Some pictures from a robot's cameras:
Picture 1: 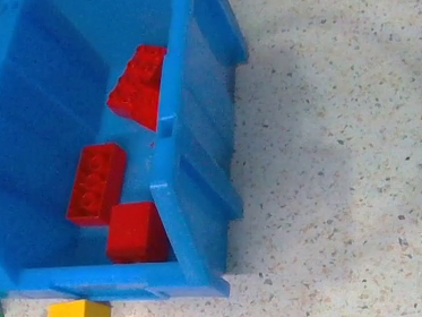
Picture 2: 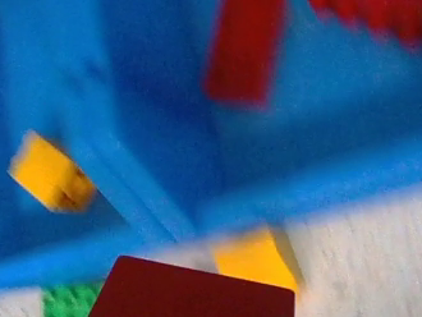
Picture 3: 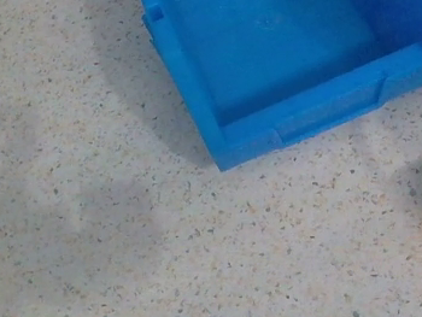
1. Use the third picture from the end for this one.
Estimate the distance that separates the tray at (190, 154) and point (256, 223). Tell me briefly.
About 0.093 m apart.
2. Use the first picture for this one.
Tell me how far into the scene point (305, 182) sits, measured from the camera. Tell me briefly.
Close to 0.302 m.
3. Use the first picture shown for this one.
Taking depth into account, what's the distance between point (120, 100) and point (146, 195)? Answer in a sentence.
It comes to 0.086 m.
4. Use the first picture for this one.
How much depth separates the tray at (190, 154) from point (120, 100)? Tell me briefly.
Around 0.140 m deeper.
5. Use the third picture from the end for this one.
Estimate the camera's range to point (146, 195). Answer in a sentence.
The camera is 0.344 m from point (146, 195).
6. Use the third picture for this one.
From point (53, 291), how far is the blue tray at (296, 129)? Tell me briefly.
Best guess: 0.205 m.
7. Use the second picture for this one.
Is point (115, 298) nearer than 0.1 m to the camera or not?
Yes.
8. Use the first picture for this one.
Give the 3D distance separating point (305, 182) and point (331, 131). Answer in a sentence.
It's about 0.041 m.
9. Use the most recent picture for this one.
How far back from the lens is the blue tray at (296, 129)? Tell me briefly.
Maybe 0.297 m.
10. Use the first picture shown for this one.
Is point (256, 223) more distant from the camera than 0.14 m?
Yes.
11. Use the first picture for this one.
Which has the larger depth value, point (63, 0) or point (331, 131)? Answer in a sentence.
Point (63, 0) is further away.
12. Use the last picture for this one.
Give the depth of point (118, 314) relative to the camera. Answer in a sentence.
It's 0.316 m away.
